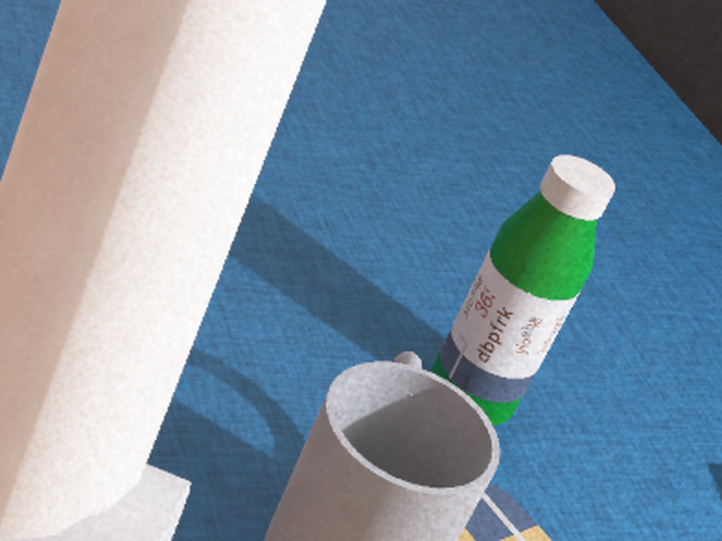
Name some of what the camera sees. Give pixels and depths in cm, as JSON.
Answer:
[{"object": "bottle", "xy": [525, 287], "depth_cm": 58.2}, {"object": "mug", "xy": [371, 521], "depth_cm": 46.5}]

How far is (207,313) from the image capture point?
2.047 ft

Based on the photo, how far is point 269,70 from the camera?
273 millimetres

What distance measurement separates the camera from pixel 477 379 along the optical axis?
2.009 ft

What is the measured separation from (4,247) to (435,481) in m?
0.276

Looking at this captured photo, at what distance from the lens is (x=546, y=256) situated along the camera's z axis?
1.884 ft

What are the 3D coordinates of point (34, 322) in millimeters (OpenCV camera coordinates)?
(-69, 11, 281)

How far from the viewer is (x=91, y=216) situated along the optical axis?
0.273 meters

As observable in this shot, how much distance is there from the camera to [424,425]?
51.9cm

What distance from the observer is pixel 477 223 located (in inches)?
30.50

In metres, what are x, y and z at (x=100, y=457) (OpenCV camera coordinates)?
(-0.057, 0.041, 0.296)

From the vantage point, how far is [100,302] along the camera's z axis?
27.9cm
